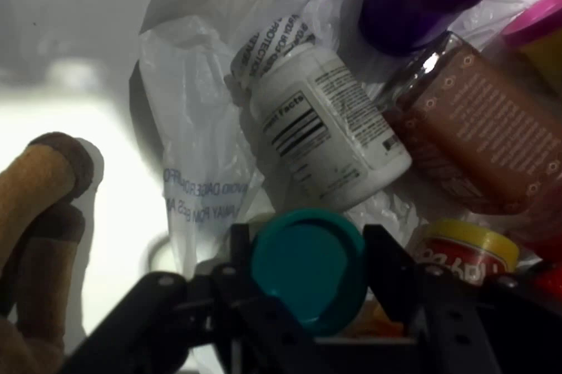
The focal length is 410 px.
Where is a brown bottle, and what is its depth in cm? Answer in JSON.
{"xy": [492, 148], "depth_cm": 16.9}
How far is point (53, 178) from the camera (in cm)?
18.2
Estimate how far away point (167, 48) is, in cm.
18.6
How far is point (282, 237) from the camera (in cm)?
15.7
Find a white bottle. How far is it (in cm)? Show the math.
Location: (331, 136)
Edges: (257, 33), (372, 194)
Apparent size = sqrt((372 - 257)**2 + (194 - 33)**2) = 198 px
Real size ~ 8.3 cm
Depth = focal length * real size / apparent size = 410 * 8.3 / 198 = 17.2 cm
